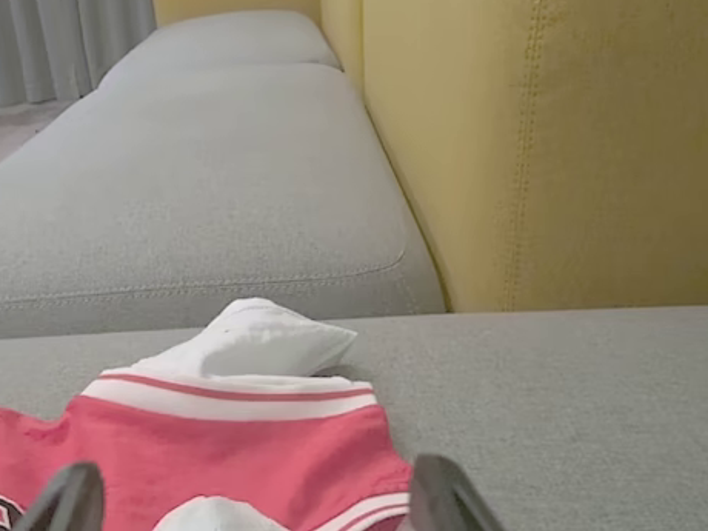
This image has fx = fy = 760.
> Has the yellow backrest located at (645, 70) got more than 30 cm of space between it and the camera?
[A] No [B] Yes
B
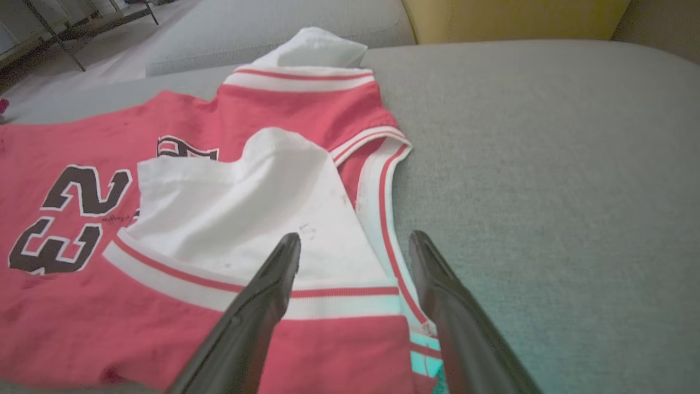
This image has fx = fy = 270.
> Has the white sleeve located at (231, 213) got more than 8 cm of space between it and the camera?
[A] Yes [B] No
A
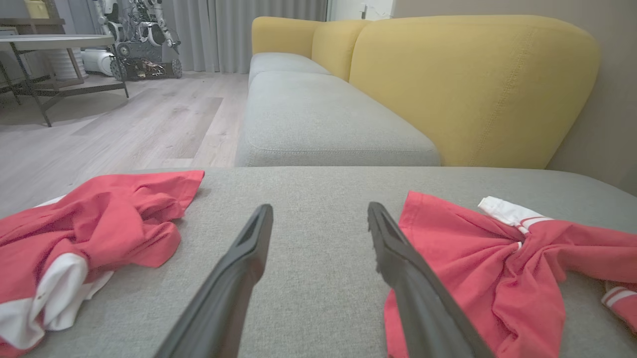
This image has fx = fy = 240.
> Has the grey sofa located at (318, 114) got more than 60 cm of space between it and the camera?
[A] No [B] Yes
B
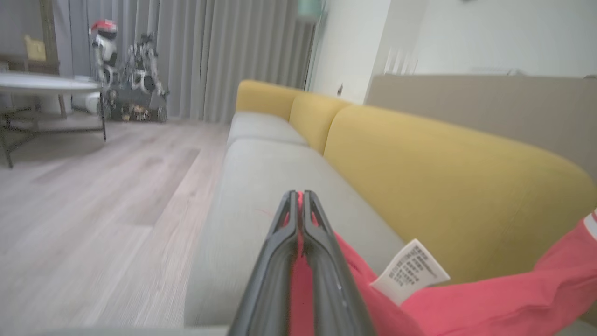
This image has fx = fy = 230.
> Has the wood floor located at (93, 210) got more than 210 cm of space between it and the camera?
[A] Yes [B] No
B
